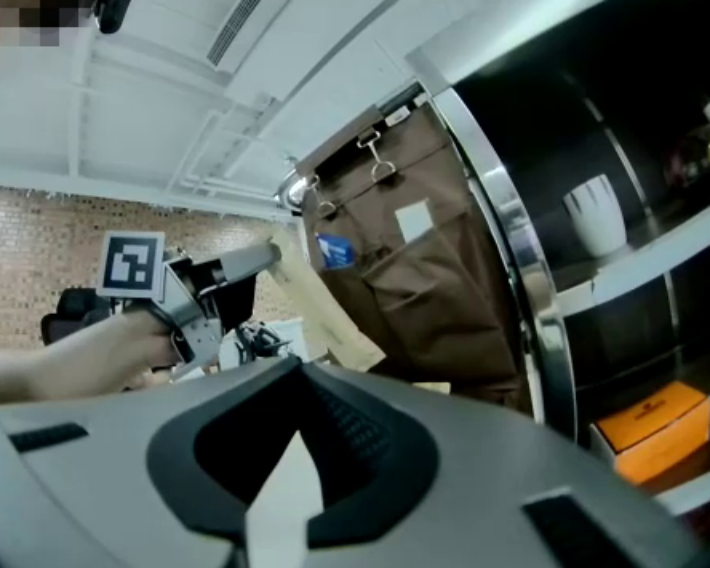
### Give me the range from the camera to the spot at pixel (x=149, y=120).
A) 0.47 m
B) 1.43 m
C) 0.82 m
B

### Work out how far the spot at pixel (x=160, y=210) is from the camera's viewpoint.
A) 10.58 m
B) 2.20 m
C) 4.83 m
B

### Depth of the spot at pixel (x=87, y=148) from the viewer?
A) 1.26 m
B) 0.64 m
A

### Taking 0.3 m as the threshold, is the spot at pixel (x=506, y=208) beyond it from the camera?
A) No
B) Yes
A

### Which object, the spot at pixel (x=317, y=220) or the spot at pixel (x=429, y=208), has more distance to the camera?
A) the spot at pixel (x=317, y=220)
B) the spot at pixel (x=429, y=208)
A

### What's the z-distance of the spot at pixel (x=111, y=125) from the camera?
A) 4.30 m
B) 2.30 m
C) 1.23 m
C

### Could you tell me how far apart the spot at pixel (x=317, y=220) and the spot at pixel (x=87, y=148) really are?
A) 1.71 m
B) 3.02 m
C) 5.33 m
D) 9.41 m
B

